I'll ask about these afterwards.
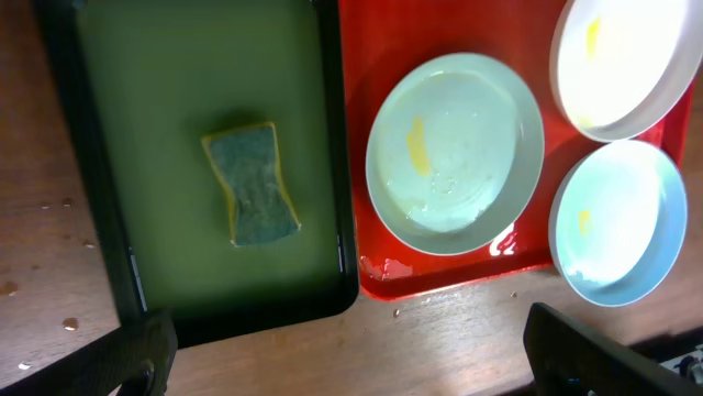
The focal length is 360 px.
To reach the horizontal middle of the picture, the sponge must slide right.
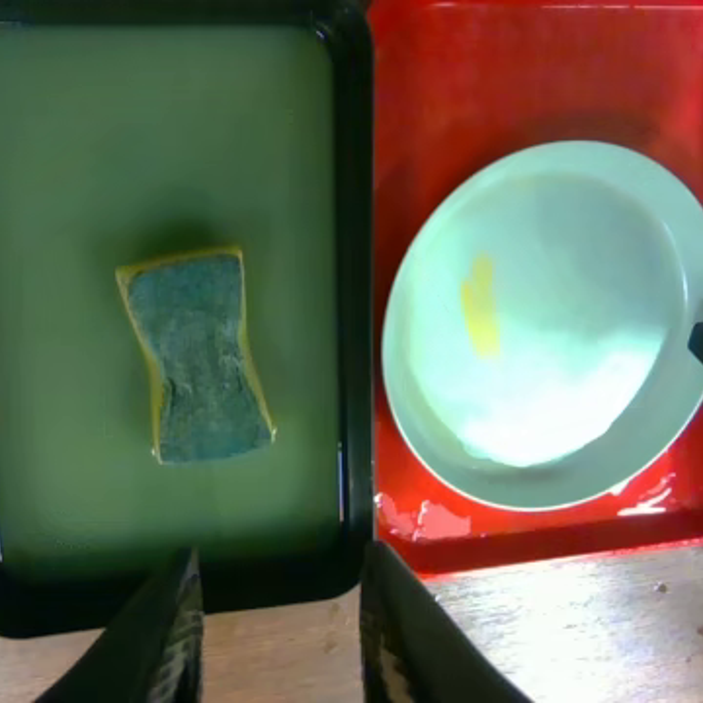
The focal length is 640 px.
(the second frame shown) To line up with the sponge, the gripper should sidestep left.
